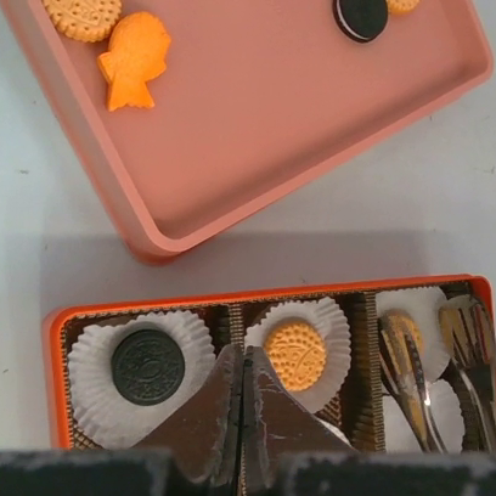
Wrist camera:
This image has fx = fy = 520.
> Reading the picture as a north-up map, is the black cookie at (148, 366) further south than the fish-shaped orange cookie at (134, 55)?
Yes
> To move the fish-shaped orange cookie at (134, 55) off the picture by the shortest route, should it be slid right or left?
Left
